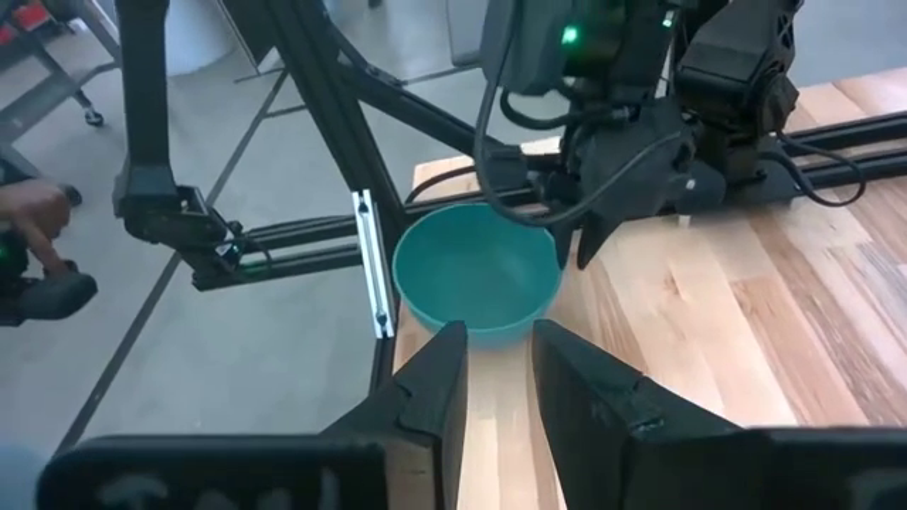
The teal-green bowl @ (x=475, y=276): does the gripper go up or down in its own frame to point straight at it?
The gripper should go down.
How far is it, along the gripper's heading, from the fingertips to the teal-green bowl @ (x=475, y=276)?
The teal-green bowl @ (x=475, y=276): 33.1 centimetres.
